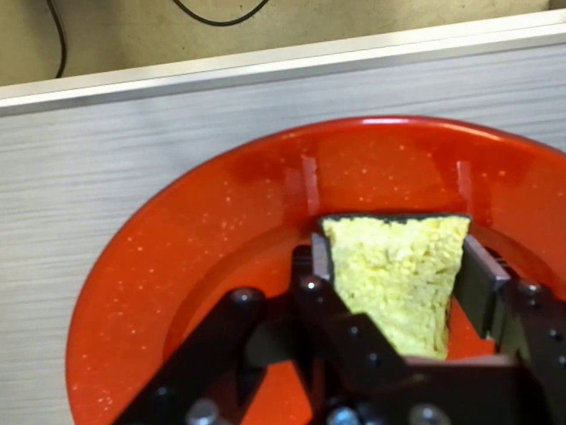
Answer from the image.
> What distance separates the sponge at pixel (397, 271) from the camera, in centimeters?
Estimated at 14.9cm.
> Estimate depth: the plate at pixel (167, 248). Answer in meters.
It's about 0.164m away.
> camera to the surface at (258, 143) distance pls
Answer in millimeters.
Around 147mm.
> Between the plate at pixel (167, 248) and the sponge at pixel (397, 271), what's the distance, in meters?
Around 0.085m, point to point.
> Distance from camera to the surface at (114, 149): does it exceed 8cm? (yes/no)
Yes.
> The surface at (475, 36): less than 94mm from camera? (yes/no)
No.
